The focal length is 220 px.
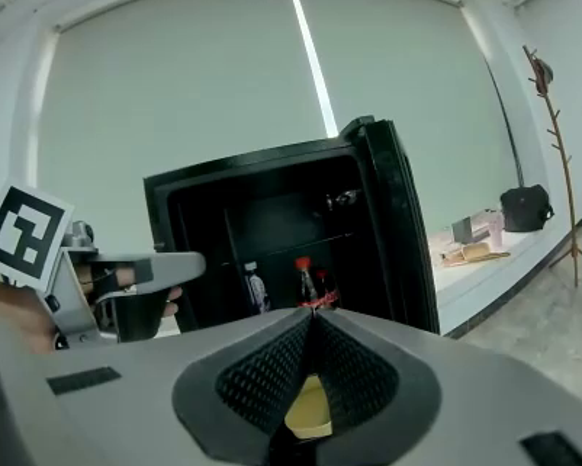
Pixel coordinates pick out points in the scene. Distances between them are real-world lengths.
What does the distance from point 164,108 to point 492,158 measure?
2206 millimetres

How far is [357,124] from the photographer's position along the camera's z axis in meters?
0.296

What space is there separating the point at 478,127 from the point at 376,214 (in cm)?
165.5

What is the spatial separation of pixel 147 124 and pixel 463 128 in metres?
1.964

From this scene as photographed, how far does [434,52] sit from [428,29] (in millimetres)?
239

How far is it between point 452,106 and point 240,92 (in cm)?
139.7

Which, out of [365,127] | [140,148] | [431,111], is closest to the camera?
[365,127]

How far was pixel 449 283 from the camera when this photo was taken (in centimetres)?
96.1

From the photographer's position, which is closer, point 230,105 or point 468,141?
point 230,105

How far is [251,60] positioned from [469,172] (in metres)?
1.556

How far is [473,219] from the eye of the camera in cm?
120.8

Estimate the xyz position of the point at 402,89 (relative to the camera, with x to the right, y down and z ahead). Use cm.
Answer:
(67.8, -87.1, 105.7)

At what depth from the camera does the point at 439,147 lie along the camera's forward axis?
1.124 metres

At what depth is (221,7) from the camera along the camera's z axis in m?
0.887

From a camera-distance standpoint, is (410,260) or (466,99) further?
(466,99)

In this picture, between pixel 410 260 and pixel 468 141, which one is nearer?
pixel 410 260

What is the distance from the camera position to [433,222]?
1.156 m

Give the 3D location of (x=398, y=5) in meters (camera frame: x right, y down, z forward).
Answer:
(0.770, -1.685, 0.987)

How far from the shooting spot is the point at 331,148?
329 millimetres

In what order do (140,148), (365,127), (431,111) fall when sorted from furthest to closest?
(431,111) > (140,148) > (365,127)

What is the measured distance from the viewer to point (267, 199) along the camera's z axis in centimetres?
64.0

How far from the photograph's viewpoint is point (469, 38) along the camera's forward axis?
3.565 feet

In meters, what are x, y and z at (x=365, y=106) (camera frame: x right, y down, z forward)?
(0.403, -0.695, 1.041)
